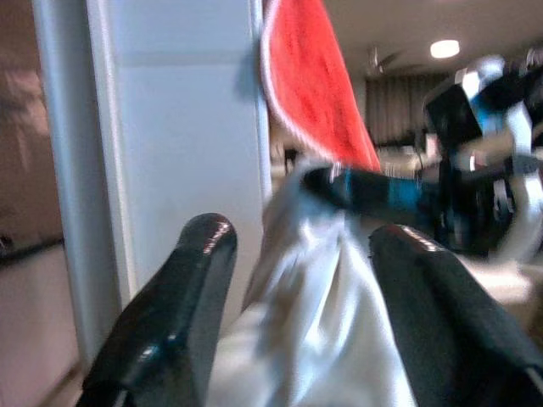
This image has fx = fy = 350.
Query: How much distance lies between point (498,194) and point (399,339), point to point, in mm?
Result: about 131 millimetres
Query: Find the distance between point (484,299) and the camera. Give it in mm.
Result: about 62 millimetres
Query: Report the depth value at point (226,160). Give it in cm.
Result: about 34.4 centimetres
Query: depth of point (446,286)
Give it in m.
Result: about 0.066 metres
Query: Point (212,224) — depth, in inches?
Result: about 3.6 inches
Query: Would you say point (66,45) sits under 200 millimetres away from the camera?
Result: no
